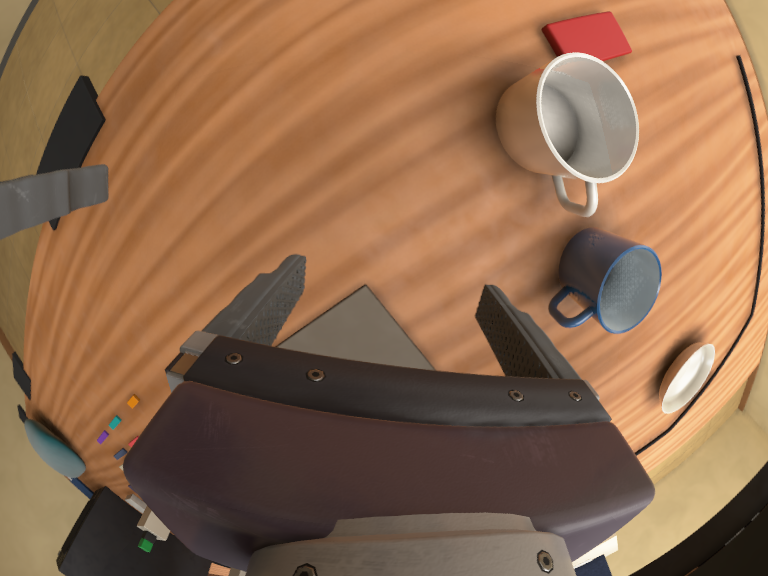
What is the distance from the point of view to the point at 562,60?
0.520 ft

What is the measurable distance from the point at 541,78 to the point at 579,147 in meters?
0.135

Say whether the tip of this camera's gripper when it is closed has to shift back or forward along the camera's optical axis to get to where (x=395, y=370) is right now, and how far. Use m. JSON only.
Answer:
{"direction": "back", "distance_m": 0.112}

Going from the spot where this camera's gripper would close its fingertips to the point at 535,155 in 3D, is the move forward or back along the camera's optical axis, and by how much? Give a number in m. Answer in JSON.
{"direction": "forward", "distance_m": 0.033}

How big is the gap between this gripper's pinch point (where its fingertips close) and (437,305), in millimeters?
171

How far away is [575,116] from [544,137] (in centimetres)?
14.0

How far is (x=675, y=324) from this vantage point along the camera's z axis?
0.361 metres

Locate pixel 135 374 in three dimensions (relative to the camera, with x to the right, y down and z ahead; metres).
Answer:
(-0.454, 0.158, 0.408)

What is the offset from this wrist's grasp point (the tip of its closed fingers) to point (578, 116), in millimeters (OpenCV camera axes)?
(205, -186, 60)

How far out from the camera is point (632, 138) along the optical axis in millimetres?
178

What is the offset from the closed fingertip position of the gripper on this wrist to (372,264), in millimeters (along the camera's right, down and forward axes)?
(-19, -25, 142)

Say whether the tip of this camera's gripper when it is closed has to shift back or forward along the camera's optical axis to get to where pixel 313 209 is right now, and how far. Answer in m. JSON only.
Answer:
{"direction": "forward", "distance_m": 0.119}

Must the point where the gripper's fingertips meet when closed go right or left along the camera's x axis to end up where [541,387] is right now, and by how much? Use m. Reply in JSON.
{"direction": "right", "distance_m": 0.038}

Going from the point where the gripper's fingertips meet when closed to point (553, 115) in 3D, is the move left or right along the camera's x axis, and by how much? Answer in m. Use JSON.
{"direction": "right", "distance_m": 0.175}

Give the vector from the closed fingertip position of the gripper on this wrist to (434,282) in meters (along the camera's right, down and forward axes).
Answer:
(0.050, -0.006, 0.150)

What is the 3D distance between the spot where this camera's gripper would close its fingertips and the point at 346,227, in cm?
14.9

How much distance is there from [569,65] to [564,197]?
0.133 meters

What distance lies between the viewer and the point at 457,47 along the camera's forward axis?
0.235 metres

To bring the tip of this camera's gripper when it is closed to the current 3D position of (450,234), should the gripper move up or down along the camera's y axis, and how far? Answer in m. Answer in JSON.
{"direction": "up", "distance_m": 0.057}

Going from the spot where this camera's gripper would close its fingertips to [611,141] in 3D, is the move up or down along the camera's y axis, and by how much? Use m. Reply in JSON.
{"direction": "up", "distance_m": 0.138}
